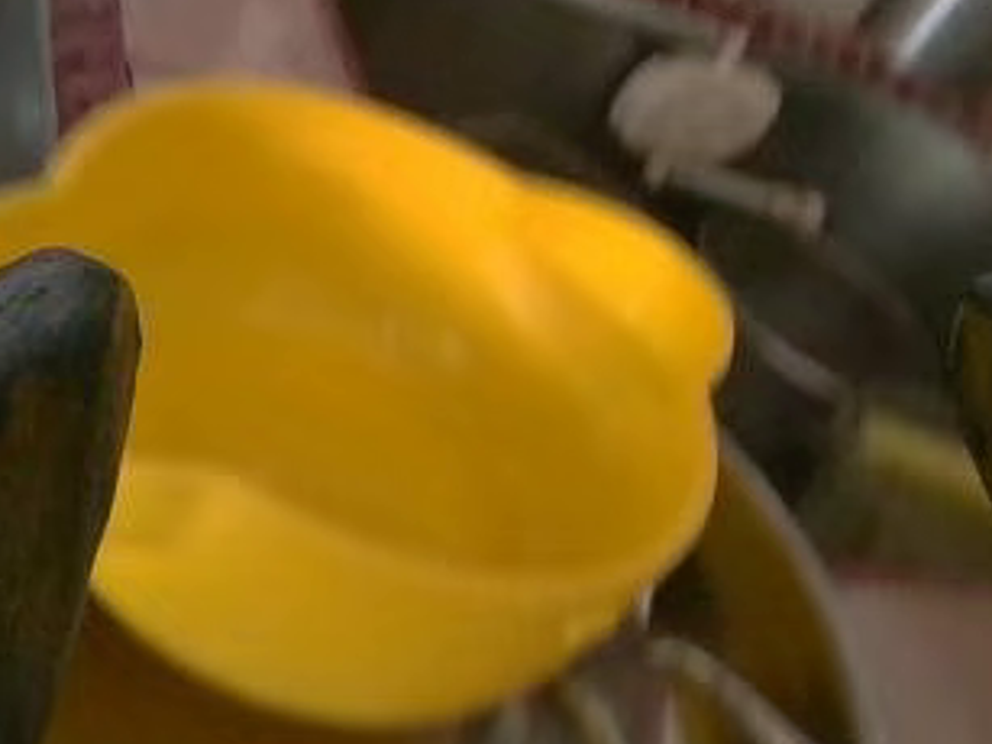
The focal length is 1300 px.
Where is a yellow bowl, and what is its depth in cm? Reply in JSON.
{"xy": [405, 564], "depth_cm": 15.2}
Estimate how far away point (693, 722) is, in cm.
21.7
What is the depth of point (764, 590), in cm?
24.7
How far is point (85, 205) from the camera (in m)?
0.188
